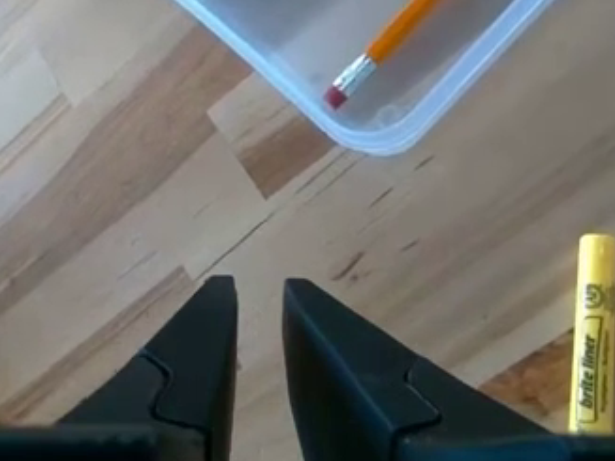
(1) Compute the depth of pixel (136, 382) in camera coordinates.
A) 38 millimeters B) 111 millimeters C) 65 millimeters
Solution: C
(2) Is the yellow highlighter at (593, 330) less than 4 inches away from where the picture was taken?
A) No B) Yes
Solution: A
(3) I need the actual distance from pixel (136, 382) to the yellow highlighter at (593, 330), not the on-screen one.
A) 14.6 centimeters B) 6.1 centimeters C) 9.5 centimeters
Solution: A
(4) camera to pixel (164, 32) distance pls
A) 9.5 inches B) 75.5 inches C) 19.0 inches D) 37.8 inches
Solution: A
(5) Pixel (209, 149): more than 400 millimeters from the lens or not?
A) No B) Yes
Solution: A
